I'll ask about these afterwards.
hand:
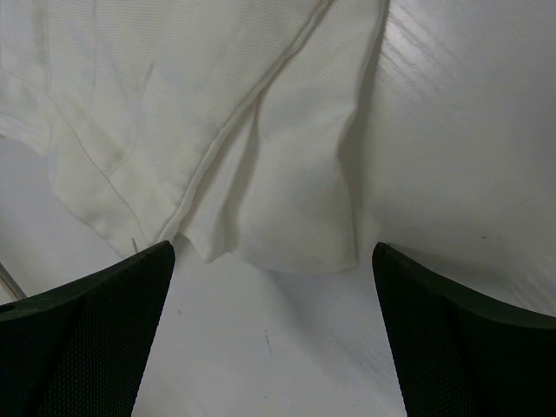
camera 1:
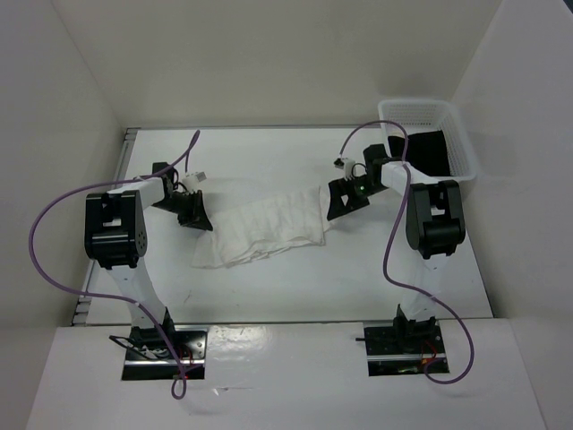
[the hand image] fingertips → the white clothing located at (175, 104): 3.5 inches
